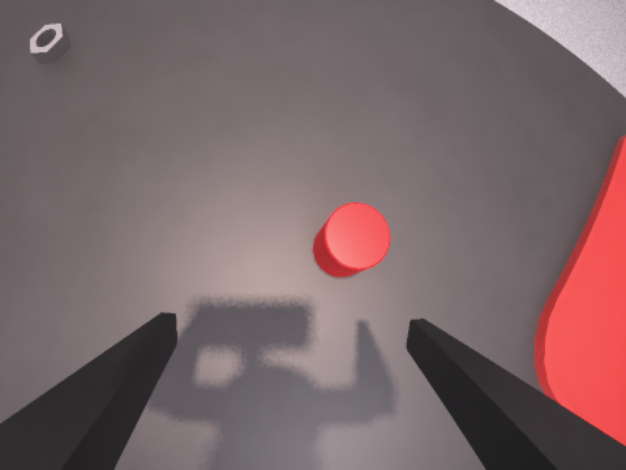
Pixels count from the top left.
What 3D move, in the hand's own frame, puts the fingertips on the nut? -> Left by 0.193 meters, up by 0.171 meters and forward by 0.135 meters
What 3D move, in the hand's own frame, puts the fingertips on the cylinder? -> Right by 0.032 meters, up by 0.026 meters and forward by 0.055 meters
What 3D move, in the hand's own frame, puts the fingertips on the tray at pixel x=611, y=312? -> Right by 0.287 meters, down by 0.044 meters and forward by 0.083 meters
